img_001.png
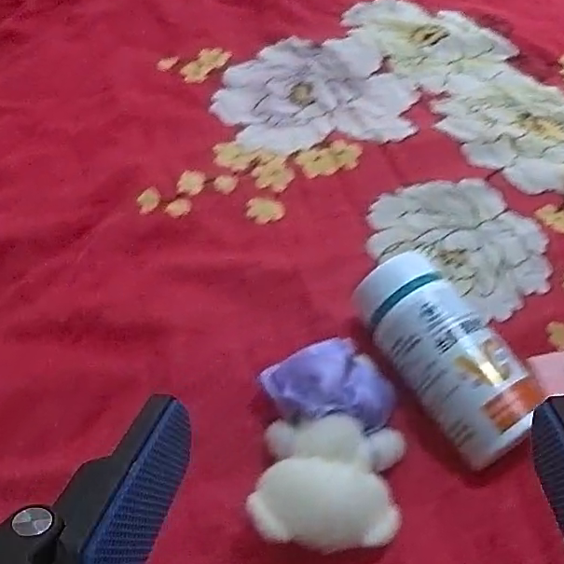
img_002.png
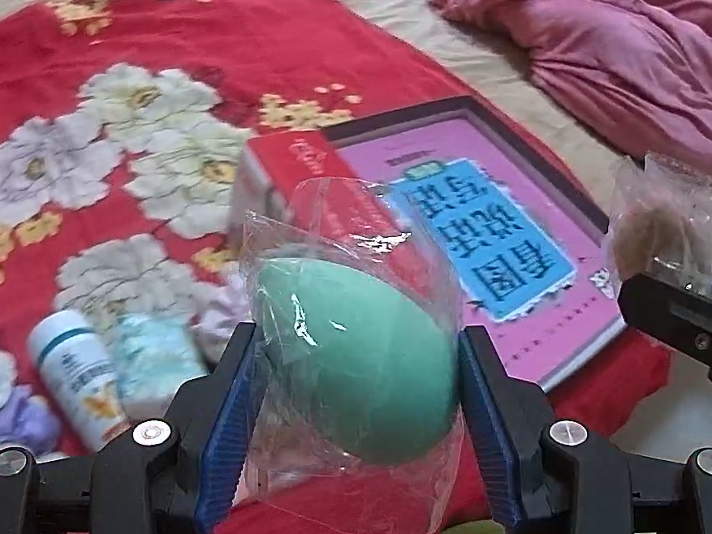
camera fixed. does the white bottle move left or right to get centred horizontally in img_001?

Left.

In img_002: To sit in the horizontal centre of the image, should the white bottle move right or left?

Right.

